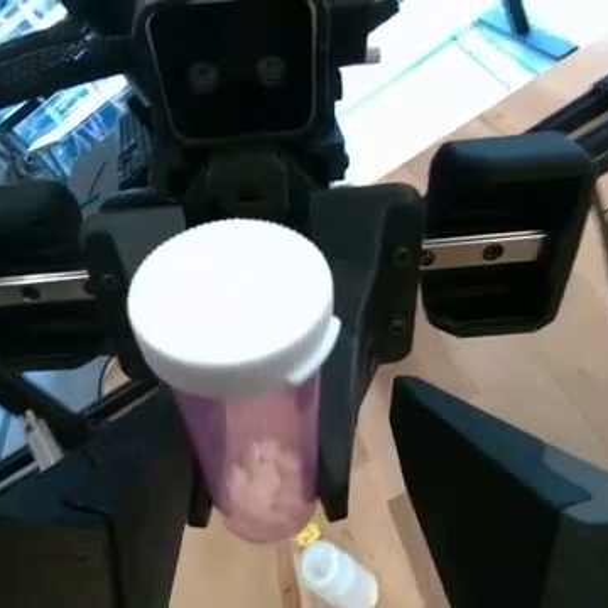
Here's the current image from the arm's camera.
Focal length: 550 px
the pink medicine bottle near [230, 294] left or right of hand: left
